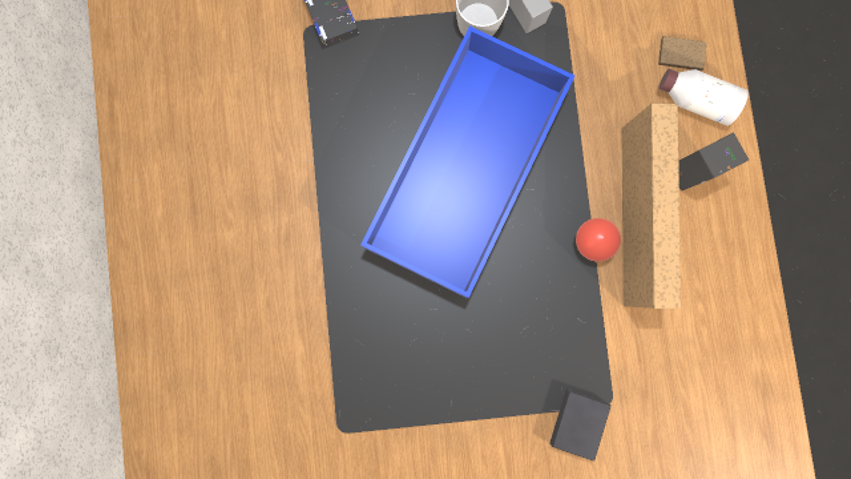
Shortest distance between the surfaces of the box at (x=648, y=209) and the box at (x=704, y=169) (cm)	3.2
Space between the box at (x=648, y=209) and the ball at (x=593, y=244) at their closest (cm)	1.4
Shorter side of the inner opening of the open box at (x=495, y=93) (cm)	14.2
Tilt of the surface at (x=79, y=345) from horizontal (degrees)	90
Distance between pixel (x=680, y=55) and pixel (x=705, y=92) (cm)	8.1
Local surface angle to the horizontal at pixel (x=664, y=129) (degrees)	0
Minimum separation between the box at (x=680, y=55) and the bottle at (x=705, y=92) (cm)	1.6
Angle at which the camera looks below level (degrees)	85
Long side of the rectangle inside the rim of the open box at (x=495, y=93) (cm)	31.2
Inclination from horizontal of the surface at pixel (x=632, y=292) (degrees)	90
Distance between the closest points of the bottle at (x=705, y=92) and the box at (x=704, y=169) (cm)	4.0
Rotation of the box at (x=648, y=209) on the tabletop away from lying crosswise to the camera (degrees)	89
